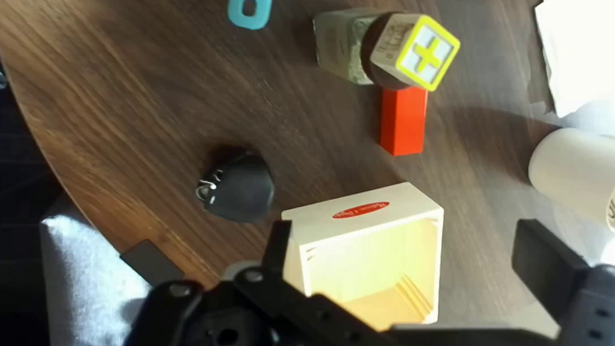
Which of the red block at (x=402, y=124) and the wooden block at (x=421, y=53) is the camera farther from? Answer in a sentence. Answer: Of the pair the red block at (x=402, y=124) and the wooden block at (x=421, y=53), the one farther out is the red block.
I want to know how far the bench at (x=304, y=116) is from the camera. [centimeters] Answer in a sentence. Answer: The bench at (x=304, y=116) appears at a camera distance of 35.2 centimeters.
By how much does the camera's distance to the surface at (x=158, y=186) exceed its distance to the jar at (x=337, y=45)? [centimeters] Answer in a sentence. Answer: The extra depth of the surface at (x=158, y=186) over the jar at (x=337, y=45) is 5.9 centimeters.
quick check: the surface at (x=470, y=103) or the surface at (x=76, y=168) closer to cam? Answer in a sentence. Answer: Out of the surface at (x=470, y=103) and the surface at (x=76, y=168), closest to the camera is the surface at (x=76, y=168).
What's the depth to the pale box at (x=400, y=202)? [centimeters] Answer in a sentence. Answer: In camera coordinates, the pale box at (x=400, y=202) has a depth of 37.3 centimeters.
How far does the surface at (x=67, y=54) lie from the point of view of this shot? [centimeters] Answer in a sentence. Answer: The surface at (x=67, y=54) appears at a camera distance of 28.6 centimeters.
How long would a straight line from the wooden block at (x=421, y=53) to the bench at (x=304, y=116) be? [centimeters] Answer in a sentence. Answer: The distance of the wooden block at (x=421, y=53) from the bench at (x=304, y=116) is about 16.2 centimeters.
